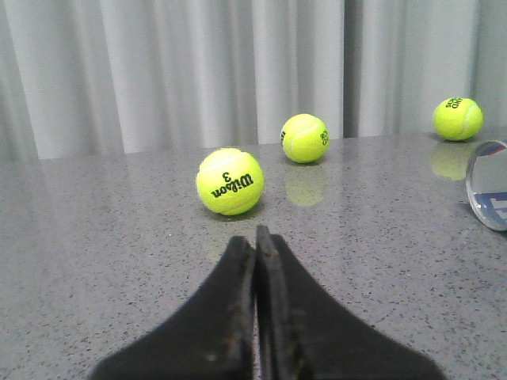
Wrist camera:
To narrow the gap between the yellow ball at (230, 180) and the Wilson tennis ball at (458, 115) by nudging only the Wilson tennis ball at (458, 115), which side of the Wilson tennis ball at (458, 115) do you touch, right or left, in the camera's view?

right

To push the yellow ball at (230, 180) toward the Wilson tennis ball at (458, 115), which side of the yellow ball at (230, 180) does my hand go on, left or right, from the camera's view?

left

When rendering a z-buffer whose values increase with distance from the camera, which has the smaller value, the yellow ball at (230, 180) or the Wilson tennis ball at (458, 115)?

the yellow ball

